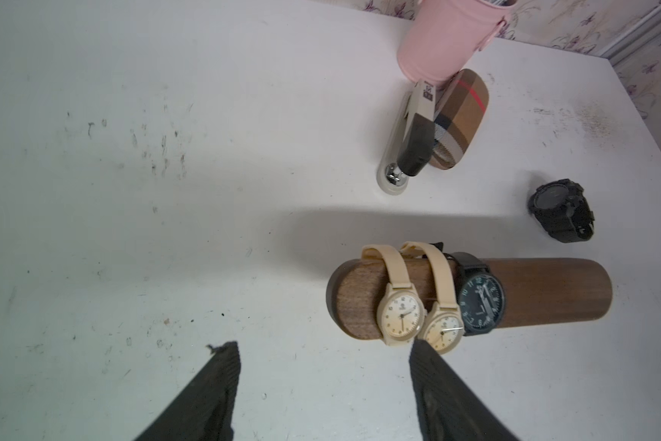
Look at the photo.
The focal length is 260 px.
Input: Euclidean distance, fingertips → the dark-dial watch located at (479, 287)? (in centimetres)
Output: 13.9
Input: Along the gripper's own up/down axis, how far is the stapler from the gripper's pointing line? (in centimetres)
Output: 2.0 up
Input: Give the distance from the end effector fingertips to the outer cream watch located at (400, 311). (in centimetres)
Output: 8.5
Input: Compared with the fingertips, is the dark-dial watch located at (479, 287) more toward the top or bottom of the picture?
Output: top
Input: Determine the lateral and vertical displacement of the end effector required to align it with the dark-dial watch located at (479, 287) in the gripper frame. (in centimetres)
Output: 10.8 right, then 4.0 down
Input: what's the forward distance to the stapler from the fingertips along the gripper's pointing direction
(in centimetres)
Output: 18.8
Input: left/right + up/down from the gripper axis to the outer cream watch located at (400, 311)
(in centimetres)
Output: 4.8 right, then 4.1 down
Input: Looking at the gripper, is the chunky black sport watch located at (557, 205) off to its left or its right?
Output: right
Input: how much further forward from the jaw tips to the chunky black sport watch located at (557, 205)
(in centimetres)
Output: 21.6
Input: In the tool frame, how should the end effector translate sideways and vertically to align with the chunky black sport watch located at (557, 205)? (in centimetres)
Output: 28.0 right, then 4.8 down
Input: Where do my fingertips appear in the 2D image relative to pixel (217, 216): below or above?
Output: below
